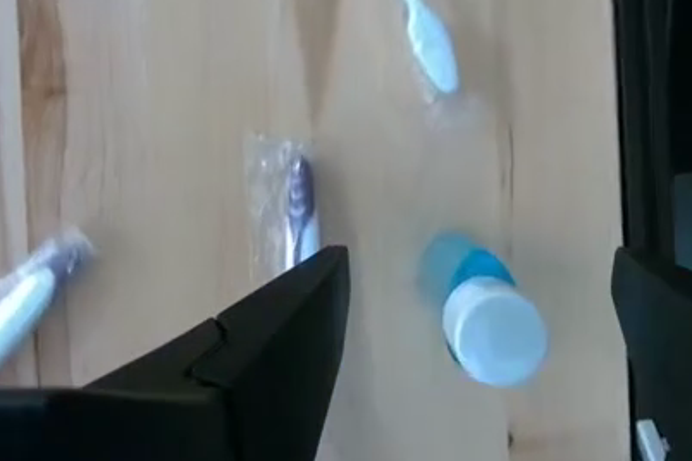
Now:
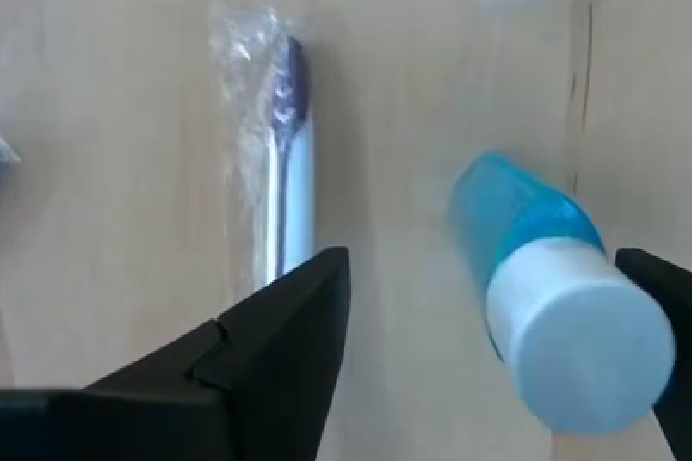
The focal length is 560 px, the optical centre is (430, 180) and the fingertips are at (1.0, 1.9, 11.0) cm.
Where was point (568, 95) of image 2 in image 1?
[500, 186]
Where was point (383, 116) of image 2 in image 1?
[367, 209]
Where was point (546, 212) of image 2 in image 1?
[479, 262]
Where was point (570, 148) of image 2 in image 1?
[504, 225]
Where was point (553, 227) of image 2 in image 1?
[484, 271]
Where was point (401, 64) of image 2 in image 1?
[379, 172]
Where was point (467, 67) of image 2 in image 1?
[426, 172]
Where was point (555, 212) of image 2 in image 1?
[485, 262]
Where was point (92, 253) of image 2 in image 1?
[150, 323]
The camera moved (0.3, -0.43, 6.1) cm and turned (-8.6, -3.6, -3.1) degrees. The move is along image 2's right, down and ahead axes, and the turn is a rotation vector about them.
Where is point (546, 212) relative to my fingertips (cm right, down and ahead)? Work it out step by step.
In image 1: (479, 262)
Lens distortion: small
Corrected for the turn = (479, 262) rotated by (8.6, 3.6, 3.1) degrees = (512, 181)
Disparity in x = 512 − 546 = -34 px
Pixels from centre = 512 − 430 = 82 px
Depth = (focal length × move right − pixels from centre × move ahead) / disparity = (560 × 0.3 − 82 × 6.1) / (-34) = (168 − 500.2) / (-34) = -332.2 / (-34) = 9.8 cm
Right of the camera = (x − centre x) × depth / focal length = (546 − 430) × 9.8 / 560 = 2.0 cm
Down from the camera = (y − centre y) × depth / focal length = (212 − 180) × 9.8 / 560 = 0.6 cm
Offset = (right, down, depth) − fingertips = (2.0, 0.6, 9.8) − (1.0, 1.9, 11.0) = (1.0, -1.3, -1.2) cm
Between the fingers? maybe
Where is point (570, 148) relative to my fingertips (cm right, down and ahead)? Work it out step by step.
In image 1: (504, 225)
Lens distortion: small
Corrected for the turn = (504, 225) rotated by (8.6, 3.6, 3.1) degrees = (540, 146)
Disparity in x = 540 − 570 = -30 px
Pixels from centre = 540 − 430 = 110 px
Depth = (focal length × move right − pixels from centre × move ahead) / disparity = (560 × 0.3 − 110 × 6.1) / (-30) = (168 − 671) / (-30) = -503 / (-30) = 16.8 cm
Right of the camera = (x − centre x) × depth / focal length = (570 − 430) × 16.8 / 560 = 4.2 cm
Down from the camera = (y − centre y) × depth / focal length = (148 − 180) × 16.8 / 560 = -1.0 cm
Offset = (right, down, depth) − fingertips = (4.2, -1.0, 16.8) − (1.0, 1.9, 11.0) = (3.2, -2.9, 5.8) cm
Between the fingers? no
